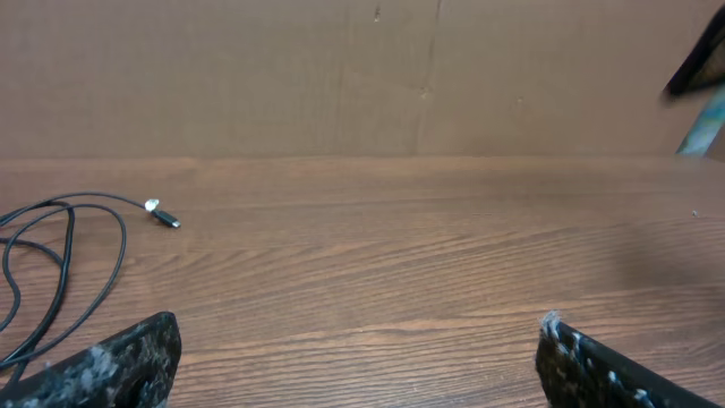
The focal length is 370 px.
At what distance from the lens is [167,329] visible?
89 mm

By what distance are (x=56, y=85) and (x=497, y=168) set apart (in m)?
0.68

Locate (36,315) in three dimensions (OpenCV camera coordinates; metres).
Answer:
(-0.260, 0.088, 0.289)

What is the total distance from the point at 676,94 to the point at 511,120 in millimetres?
366

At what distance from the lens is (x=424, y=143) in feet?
2.21

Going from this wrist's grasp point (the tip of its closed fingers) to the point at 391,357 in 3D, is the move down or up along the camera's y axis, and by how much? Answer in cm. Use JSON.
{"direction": "down", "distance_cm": 8.7}

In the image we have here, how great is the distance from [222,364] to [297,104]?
1.357 ft

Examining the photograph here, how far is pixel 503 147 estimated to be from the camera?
2.379 ft

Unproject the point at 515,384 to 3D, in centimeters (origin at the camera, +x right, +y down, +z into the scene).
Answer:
(11.7, 13.8, 28.0)

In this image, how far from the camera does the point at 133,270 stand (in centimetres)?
34.4

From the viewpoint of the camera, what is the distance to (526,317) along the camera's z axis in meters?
0.34

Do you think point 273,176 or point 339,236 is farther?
point 273,176

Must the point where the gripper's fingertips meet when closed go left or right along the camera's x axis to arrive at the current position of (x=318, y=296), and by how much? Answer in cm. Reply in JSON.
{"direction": "left", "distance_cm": 4.0}

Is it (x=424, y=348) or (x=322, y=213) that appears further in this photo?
(x=322, y=213)

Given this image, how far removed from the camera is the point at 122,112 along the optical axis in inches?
20.46

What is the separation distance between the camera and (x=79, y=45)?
0.47m

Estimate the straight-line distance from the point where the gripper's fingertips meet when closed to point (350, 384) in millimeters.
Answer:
196

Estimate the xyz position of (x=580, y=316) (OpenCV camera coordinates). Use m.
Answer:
(0.209, 0.108, 0.352)

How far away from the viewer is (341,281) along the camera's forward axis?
360 millimetres

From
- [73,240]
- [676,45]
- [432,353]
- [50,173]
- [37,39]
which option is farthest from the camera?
[676,45]

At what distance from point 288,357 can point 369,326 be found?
0.239 feet

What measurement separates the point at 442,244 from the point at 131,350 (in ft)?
1.27

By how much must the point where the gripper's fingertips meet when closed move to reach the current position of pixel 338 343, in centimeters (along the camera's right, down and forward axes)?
(-2.0, 7.8, 20.1)

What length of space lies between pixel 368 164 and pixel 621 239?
1.236ft

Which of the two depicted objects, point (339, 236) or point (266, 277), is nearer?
point (266, 277)

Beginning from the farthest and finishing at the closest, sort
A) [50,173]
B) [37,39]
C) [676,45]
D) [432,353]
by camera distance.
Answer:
[676,45]
[50,173]
[37,39]
[432,353]

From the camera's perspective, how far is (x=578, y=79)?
2.269ft
